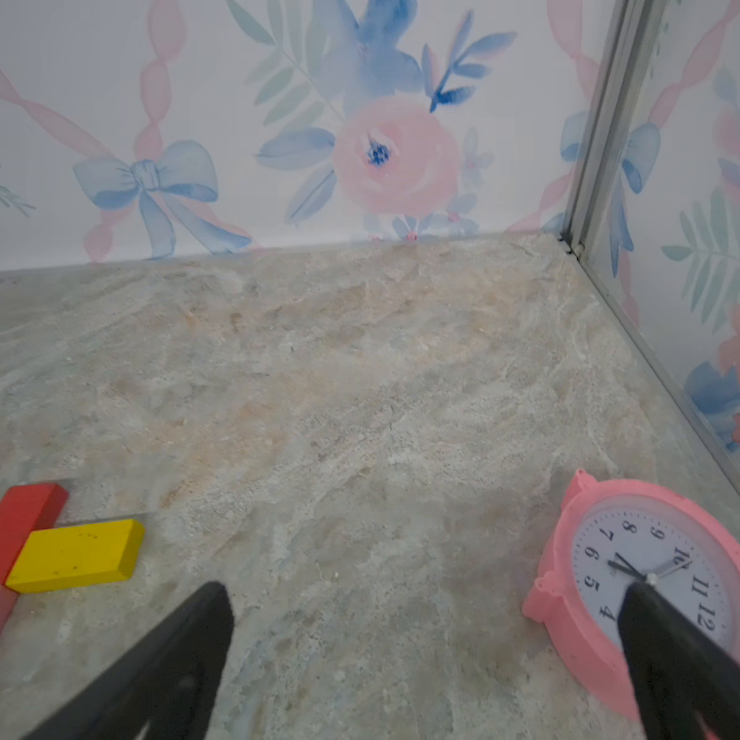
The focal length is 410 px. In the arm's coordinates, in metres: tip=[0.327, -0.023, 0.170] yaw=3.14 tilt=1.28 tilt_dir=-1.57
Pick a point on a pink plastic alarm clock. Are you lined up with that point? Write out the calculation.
Pink plastic alarm clock: at (629, 530)
Spot straight below the gripper: (430, 735)
Offset right in the image ≈ 0.116 m
Offset up in the image ≈ 0.082 m
Image right, in the arm's axes = (cos(yaw), sin(yaw)) = (cos(3.14), sin(3.14)) = (-1.000, 0.002)
Image up, in the arm's axes = (-sin(yaw), cos(yaw)) = (-0.002, -1.000)
Move = offset right × image right + offset up × image up = 0.116 × (-1.000, 0.002) + 0.082 × (-0.002, -1.000) = (-0.116, -0.082) m
New position = tip + move = (0.327, -0.023) + (-0.116, -0.082) = (0.211, -0.105) m
Length of the move = √((-0.116)² + (-0.082)²) = 0.142 m
Lined up (within 0.02 m)? 0.142 ≥ 0.02, so no
